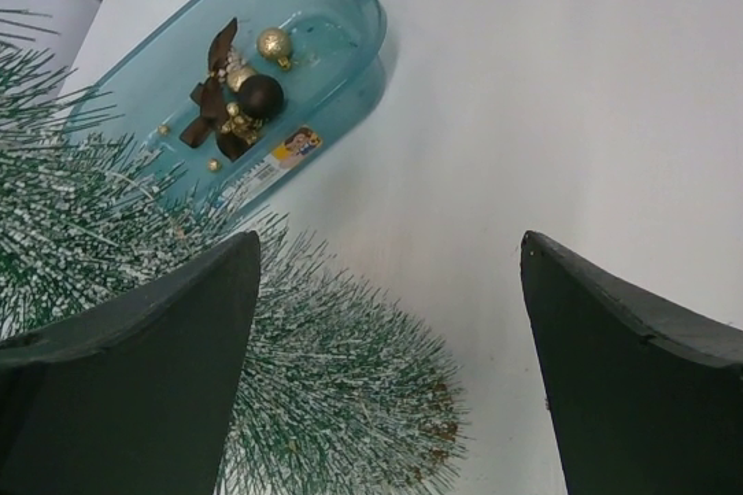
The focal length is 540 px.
### How wide is the dark bauble near (x=259, y=98), so I know how far to open the claw in metres? Round it. Reply in plain English.
The dark bauble near (x=259, y=98) is roughly 0.05 m across.

### Depth of the small gold bauble near (x=274, y=44) from the viewer in metres? Round it. Reply in plain English.
The depth at the small gold bauble near (x=274, y=44) is 0.58 m.

### the depth at the dark bauble near (x=259, y=98) in metres? Round it. Reply in plain English.
The distance between the lens and the dark bauble near (x=259, y=98) is 0.54 m.

